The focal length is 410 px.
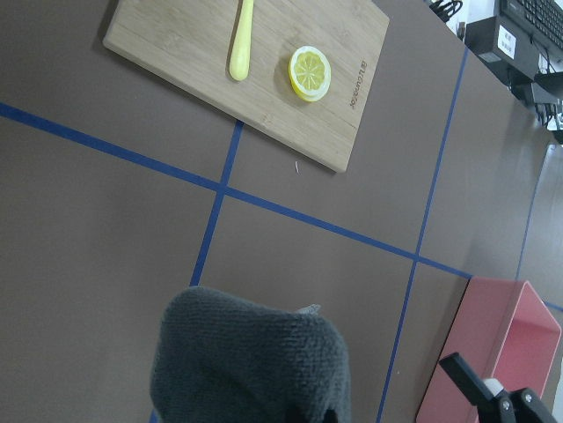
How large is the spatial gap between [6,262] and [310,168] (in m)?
0.347

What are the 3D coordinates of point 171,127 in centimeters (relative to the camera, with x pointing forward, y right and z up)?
(42.3, -11.3, 8.9)

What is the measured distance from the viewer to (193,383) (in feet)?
0.532

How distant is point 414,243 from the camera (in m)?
0.689

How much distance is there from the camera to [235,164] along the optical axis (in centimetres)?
47.1

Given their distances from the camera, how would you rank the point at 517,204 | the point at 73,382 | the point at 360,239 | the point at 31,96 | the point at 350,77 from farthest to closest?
the point at 517,204 > the point at 360,239 > the point at 350,77 > the point at 73,382 > the point at 31,96

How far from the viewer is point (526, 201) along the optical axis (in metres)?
0.930

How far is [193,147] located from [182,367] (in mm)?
309

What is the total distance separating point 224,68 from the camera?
436mm

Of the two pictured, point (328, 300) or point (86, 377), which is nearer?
point (86, 377)

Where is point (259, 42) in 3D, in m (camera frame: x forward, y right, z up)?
(0.459, -0.025, 0.192)

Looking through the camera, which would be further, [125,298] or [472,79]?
[472,79]

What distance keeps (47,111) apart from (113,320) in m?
0.203

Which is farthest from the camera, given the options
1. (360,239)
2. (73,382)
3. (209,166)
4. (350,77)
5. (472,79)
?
(472,79)

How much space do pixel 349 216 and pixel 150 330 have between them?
30.9cm

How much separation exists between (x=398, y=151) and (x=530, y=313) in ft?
1.615

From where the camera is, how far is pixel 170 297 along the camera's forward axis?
17.18 inches

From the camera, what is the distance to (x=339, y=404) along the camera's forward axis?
131mm

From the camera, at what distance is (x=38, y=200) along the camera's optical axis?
35.7 cm

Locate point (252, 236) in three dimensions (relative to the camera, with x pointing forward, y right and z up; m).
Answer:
(0.493, -0.036, -0.027)

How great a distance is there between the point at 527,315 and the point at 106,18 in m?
0.931

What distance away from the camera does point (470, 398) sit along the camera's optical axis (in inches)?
11.19

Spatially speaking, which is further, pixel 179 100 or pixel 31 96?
pixel 179 100
